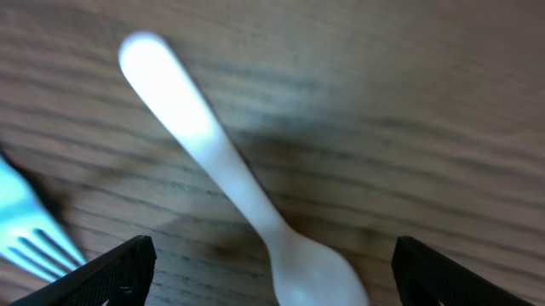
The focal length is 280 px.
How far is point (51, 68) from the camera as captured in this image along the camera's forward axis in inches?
4.70

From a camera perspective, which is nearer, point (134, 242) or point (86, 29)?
point (134, 242)

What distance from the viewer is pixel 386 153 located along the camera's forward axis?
121 mm

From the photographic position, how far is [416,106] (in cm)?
12.1

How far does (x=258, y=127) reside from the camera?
0.120 m

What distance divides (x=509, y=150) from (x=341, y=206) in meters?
0.079

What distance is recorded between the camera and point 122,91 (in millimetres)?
120

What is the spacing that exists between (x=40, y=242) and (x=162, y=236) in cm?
4.7

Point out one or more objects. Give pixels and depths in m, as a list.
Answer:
- blue fork [25, 234]: 0.109 m
- white spoon [213, 153]: 0.117 m

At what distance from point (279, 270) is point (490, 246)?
9.4 centimetres

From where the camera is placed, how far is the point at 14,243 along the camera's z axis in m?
0.109

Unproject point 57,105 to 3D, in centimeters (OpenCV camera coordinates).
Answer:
(-9.3, -2.0, 11.9)

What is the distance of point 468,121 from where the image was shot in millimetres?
121

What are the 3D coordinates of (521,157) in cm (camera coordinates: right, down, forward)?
(11.1, 0.3, 12.1)

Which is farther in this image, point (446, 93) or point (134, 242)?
point (446, 93)

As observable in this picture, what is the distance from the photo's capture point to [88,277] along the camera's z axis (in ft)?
0.213

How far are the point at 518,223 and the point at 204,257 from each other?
139 mm
